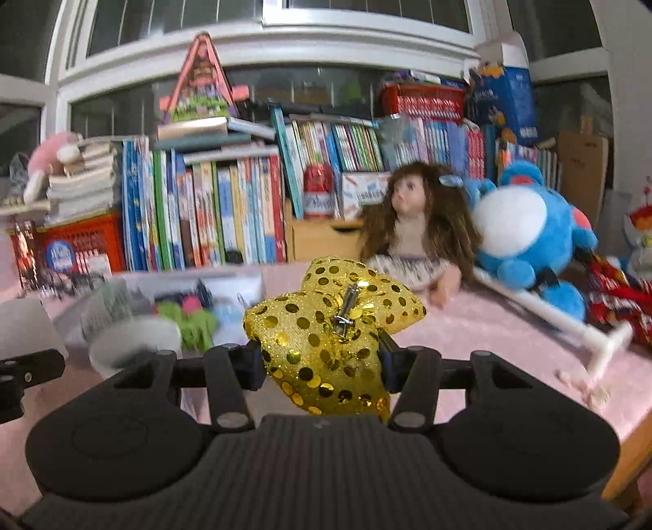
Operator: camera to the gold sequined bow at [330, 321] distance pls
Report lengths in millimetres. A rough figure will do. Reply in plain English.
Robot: The gold sequined bow at [330, 321] lies at roughly 124 mm from the camera.
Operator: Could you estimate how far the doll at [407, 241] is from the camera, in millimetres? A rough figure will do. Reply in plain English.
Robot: The image puts the doll at [407, 241] at a depth of 493 mm.
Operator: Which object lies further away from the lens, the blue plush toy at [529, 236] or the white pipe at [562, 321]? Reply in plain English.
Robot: Seen from the camera, of the blue plush toy at [529, 236] and the white pipe at [562, 321] the further one is the blue plush toy.
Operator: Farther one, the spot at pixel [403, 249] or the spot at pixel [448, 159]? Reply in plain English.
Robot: Out of the spot at pixel [403, 249] and the spot at pixel [448, 159], the one further from the camera is the spot at pixel [448, 159].
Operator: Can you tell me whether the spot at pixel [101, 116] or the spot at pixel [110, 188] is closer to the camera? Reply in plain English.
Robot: Measured from the camera, the closer of the spot at pixel [101, 116] and the spot at pixel [110, 188] is the spot at pixel [110, 188].
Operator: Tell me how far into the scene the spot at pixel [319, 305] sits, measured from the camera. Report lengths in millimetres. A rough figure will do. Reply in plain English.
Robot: The camera sees the spot at pixel [319, 305] at a depth of 132 mm.
